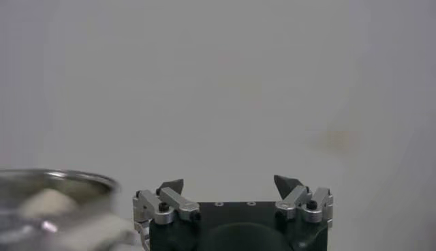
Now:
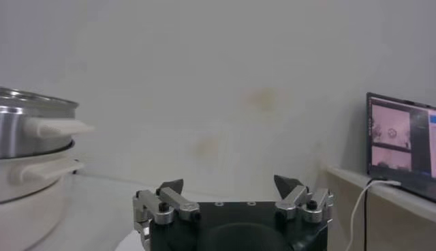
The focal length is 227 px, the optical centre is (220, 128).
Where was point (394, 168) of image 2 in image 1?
out of view
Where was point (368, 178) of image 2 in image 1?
out of view
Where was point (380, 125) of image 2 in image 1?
out of view
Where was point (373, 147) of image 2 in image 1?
out of view
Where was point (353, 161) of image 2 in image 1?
out of view
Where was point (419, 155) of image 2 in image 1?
out of view
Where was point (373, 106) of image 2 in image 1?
out of view
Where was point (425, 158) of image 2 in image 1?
out of view
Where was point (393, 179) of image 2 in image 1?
out of view
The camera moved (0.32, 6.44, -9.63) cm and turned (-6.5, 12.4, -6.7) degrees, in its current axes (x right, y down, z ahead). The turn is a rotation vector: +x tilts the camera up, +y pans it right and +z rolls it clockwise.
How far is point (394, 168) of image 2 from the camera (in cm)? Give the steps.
In image 1: out of view, so can't triangulate
Depth by eye ~ 67.0 cm
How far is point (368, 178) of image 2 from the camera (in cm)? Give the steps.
In image 1: out of view, so can't triangulate
Depth by eye ~ 61.4 cm
